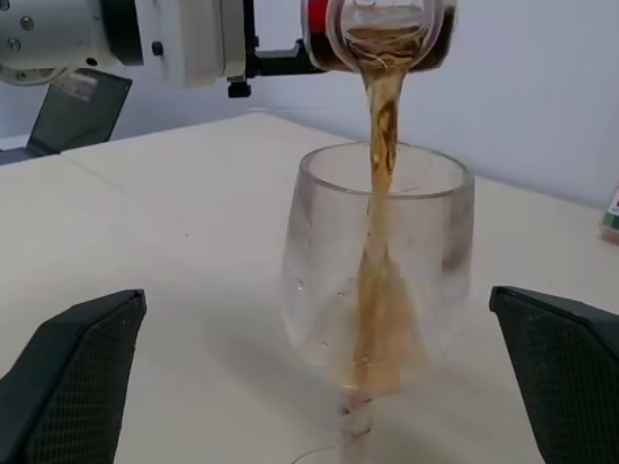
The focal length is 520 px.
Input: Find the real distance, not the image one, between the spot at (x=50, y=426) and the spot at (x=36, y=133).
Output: about 1277 mm
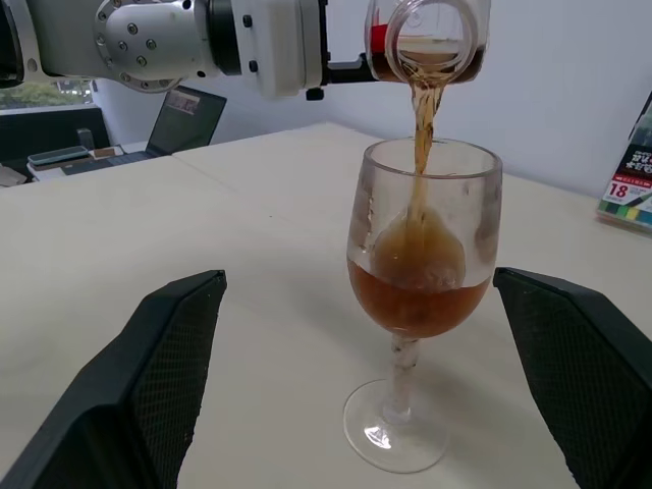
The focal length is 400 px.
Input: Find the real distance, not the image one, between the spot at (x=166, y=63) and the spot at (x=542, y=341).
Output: about 244 mm
